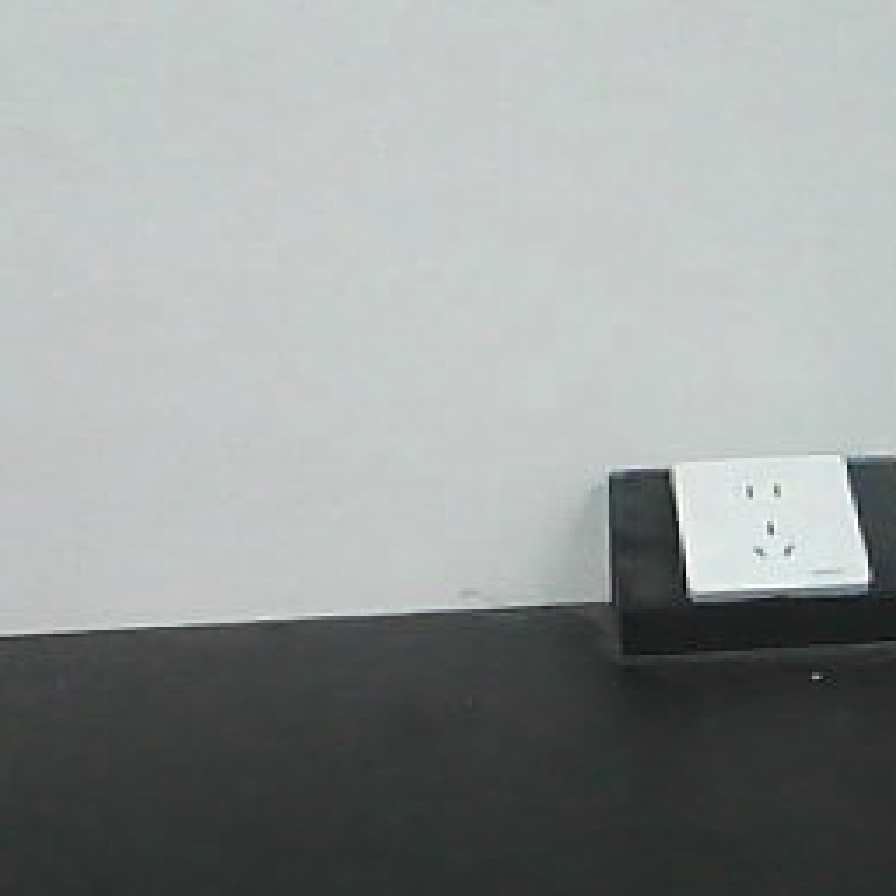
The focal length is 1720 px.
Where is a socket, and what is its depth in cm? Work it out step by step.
Location: (771, 530)
Edges: (680, 533), (858, 522)
Apparent span = √((858 - 680)² + (533 - 522)²) = 178 px
Physical span ≈ 8.6 cm
Depth = focal length · physical span / apparent span = 1720 · 8.6 / 178 = 83.1 cm
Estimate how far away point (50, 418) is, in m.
0.848
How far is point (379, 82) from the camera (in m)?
0.805
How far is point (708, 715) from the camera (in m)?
0.727
